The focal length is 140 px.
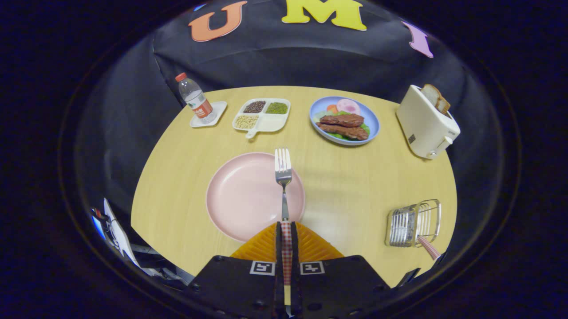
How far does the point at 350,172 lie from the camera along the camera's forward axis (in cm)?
29.7

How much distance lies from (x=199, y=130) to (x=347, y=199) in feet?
1.648

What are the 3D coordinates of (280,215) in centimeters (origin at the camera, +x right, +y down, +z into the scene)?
(-1.4, 11.6, 25.5)

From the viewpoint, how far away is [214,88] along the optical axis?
24.19 inches

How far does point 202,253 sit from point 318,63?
83.2 cm

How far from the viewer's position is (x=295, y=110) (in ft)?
1.372

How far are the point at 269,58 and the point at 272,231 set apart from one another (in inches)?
27.04

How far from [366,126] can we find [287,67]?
1.484 feet

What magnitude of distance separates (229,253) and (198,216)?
124 millimetres

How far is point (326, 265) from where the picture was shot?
0.191 feet

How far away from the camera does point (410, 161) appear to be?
293mm

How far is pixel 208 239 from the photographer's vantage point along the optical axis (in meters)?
0.233

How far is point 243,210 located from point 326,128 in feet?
0.943

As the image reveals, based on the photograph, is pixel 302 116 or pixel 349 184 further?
pixel 302 116

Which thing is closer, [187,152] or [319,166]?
[319,166]

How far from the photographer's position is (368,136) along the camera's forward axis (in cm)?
30.7

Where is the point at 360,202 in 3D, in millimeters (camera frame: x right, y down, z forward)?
(150, 96, 259)

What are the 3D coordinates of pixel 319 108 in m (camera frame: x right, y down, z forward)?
(0.094, -0.188, 0.397)

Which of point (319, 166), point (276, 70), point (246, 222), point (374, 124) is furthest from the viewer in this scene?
point (276, 70)

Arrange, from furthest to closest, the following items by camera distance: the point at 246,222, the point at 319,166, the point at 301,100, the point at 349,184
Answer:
the point at 301,100 → the point at 319,166 → the point at 349,184 → the point at 246,222

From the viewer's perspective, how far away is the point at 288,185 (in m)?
0.285

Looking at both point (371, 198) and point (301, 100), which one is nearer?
point (371, 198)

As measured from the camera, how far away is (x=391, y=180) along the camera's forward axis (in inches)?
10.79
